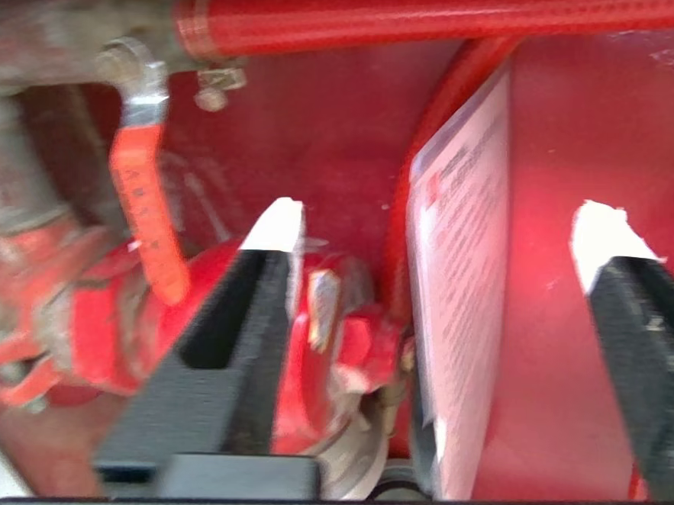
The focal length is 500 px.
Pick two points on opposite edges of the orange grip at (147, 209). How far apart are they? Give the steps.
Actual size ≈ 7.2 cm
Edge pixels: (132, 127), (164, 301)
Size in the image = sqrt((164 - 132)^2 + (301 - 127)^2) = 177 px
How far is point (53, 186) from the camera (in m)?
0.278
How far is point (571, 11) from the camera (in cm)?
16.1
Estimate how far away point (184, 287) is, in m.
0.208
